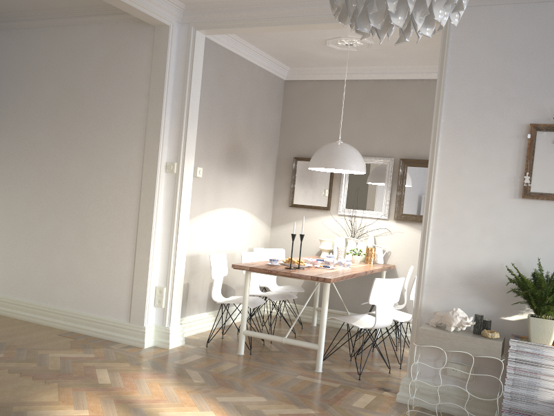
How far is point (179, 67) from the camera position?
504cm

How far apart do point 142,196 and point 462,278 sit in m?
2.55

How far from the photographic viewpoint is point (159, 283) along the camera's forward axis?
5.05 metres

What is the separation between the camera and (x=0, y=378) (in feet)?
12.5

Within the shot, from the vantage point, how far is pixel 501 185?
13.1ft

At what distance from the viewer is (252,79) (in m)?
6.28

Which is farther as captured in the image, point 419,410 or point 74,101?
point 74,101

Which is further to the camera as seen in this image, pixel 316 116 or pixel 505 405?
pixel 316 116

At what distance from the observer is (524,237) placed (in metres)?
3.92

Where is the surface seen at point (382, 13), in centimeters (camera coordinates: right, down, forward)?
(26, -48, 155)

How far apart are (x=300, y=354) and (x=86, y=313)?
1.88m

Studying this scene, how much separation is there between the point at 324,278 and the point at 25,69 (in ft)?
11.1

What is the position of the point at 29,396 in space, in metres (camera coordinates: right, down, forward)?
(-1.47, 1.11, 3.53)

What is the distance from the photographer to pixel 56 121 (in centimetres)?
541

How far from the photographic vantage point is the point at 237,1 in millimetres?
4718

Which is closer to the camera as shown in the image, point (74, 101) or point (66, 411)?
point (66, 411)

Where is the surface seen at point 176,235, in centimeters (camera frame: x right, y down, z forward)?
(-83, 23, 500)

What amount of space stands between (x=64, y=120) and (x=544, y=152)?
12.7 ft

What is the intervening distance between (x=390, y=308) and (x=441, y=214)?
102 cm

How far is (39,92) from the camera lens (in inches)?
217

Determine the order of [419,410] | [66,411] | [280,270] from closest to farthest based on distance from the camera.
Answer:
[66,411], [419,410], [280,270]

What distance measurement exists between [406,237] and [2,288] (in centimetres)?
401

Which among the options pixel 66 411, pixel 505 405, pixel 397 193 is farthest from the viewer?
pixel 397 193
